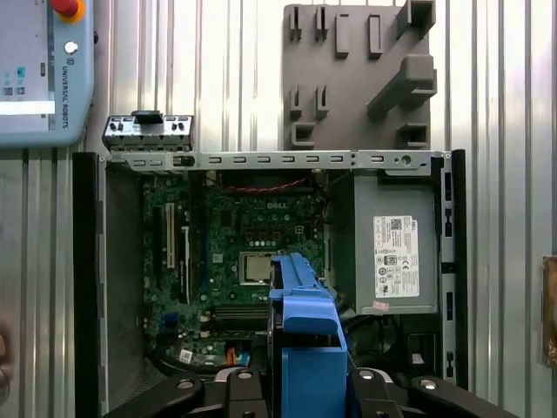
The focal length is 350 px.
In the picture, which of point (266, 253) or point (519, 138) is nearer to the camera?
point (266, 253)

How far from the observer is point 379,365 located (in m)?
0.458

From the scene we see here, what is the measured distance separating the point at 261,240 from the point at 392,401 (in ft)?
1.216

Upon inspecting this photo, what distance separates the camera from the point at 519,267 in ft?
1.614

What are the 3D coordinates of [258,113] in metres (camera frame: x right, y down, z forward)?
(-0.028, -0.140, 0.484)

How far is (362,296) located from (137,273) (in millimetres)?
284

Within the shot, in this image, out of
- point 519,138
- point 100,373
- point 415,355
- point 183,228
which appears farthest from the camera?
point 519,138

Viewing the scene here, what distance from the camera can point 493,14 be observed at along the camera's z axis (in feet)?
1.625

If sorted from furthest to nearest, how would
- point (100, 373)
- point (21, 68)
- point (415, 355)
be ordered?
1. point (21, 68)
2. point (415, 355)
3. point (100, 373)

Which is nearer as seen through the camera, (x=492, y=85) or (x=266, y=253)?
(x=266, y=253)

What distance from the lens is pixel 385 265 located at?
0.327m

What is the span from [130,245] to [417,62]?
1.244 ft

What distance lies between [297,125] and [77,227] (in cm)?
27.6

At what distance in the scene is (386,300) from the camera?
12.87 inches

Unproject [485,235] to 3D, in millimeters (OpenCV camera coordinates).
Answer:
(297, 32, 491)

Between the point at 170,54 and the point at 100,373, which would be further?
the point at 170,54

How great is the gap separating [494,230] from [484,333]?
150mm

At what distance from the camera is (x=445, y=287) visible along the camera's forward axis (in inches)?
12.57

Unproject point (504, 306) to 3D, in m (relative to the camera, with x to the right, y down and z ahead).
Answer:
(0.325, 0.134, 0.491)

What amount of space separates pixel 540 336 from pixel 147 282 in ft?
1.841

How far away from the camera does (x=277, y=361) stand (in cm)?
11.9

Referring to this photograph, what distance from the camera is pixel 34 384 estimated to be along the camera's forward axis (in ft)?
1.554

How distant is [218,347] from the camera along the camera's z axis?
450mm
